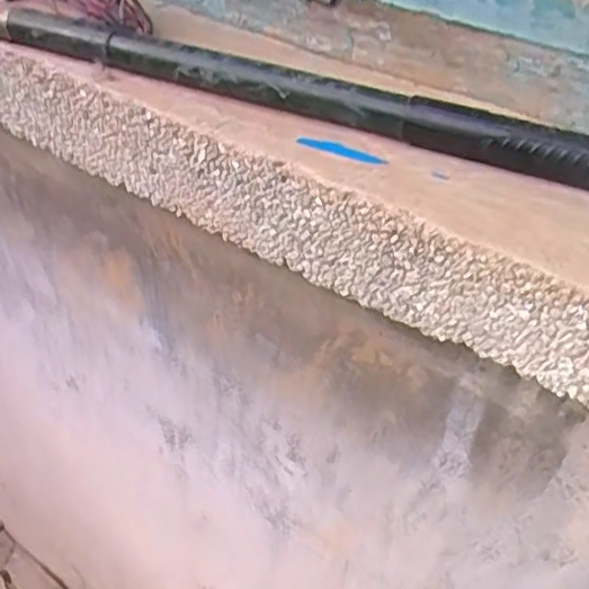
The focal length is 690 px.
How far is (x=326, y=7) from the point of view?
540 millimetres

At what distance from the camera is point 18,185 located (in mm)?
742

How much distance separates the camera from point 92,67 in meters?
0.508

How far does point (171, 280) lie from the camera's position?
62.7 centimetres

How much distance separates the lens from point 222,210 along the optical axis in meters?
0.474

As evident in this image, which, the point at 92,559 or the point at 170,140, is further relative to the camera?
the point at 92,559

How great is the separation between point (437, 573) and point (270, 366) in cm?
22.4

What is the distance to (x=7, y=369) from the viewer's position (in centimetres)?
101.3

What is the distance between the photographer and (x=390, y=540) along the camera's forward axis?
58.6cm

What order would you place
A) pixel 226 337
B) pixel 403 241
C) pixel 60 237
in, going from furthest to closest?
pixel 60 237 → pixel 226 337 → pixel 403 241

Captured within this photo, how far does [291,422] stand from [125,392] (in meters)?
0.255

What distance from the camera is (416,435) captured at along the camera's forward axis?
1.690 ft

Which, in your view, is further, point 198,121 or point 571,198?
point 198,121

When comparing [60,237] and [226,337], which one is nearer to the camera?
[226,337]

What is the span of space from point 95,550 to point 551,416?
88.8 cm

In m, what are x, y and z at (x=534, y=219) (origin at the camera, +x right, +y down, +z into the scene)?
(0.131, -0.041, 0.379)

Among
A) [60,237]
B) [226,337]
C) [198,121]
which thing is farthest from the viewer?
[60,237]

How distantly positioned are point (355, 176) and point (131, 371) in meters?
0.432

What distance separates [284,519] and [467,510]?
0.768 feet

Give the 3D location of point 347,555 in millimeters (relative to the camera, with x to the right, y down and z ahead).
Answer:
(50, 249, 643)

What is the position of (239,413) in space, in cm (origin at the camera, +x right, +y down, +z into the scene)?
(-5.3, 11.6, 66.1)

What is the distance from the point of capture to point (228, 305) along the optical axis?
59.5cm

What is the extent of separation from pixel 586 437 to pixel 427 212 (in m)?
0.175
